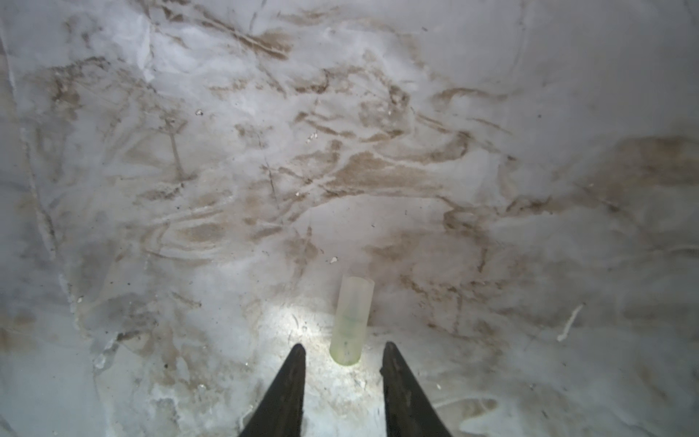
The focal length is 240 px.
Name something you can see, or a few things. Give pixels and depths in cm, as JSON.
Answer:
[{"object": "pale translucent pen cap", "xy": [351, 319], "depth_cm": 12.3}]

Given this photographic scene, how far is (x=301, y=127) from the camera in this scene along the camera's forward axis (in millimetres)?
124

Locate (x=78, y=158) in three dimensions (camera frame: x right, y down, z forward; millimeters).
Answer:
(-155, -32, 142)

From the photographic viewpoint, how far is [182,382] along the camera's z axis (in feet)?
0.447

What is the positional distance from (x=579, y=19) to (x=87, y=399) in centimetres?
31.6

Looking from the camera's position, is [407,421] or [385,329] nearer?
[407,421]

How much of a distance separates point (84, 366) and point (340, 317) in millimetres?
158

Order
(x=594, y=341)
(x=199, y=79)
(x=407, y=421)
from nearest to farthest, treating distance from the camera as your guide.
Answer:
(x=407, y=421)
(x=594, y=341)
(x=199, y=79)

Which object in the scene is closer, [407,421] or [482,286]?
[407,421]

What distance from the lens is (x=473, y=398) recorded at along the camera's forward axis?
11.6 centimetres

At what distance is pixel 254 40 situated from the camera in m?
0.126

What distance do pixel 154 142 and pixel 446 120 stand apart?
0.154 metres

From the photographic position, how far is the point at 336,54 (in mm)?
121

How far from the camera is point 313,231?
0.125 meters

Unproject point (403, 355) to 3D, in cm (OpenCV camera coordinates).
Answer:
(2.9, 6.3, 12.0)

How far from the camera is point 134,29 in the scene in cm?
13.5

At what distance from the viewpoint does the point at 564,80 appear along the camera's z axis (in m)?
0.108

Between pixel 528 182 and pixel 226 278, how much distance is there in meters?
0.155
